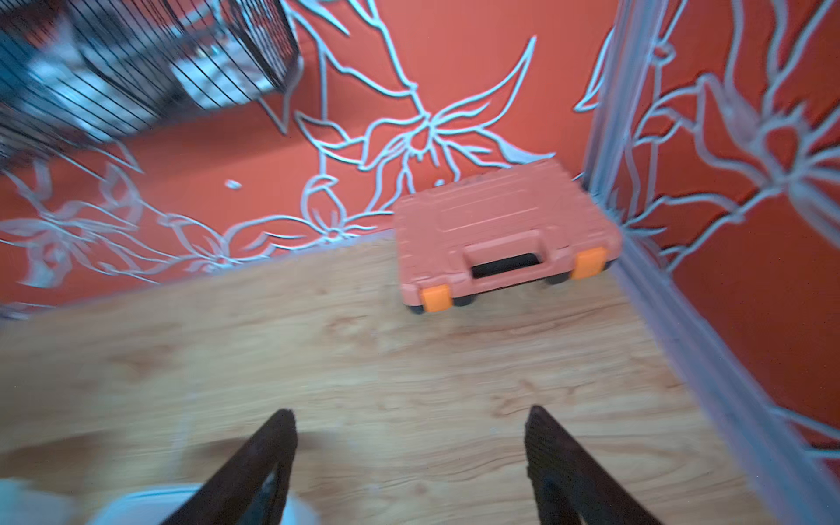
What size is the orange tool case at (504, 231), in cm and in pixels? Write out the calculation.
True size: about 26.4 cm
Edges: (397, 256), (601, 210)
Apparent size = sqrt((601 - 397)^2 + (256 - 210)^2) = 209 px
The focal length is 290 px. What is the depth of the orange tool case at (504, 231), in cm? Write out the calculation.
Depth = focal length * true size / apparent size = 290 * 26.4 / 209 = 36.6 cm
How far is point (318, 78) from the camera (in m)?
0.402
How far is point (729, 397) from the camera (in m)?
0.290
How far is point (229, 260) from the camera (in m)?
0.585
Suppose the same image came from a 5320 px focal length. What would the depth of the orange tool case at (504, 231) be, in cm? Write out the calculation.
Depth = focal length * true size / apparent size = 5320 * 26.4 / 209 = 672.0 cm
